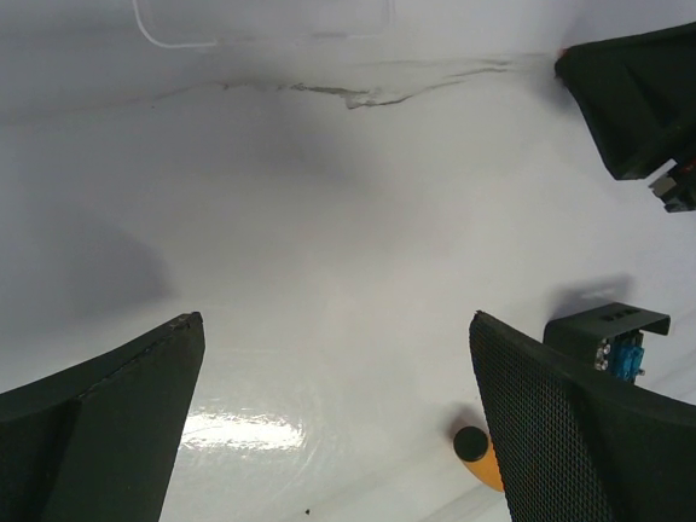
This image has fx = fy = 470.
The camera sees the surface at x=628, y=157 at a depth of 20.7 cm.
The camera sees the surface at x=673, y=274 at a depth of 36.9 cm.
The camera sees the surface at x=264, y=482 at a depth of 19.7 cm.
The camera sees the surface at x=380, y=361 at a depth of 21.9 cm.
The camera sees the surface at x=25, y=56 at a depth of 12.6 cm.
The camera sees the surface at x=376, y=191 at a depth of 19.8 cm.
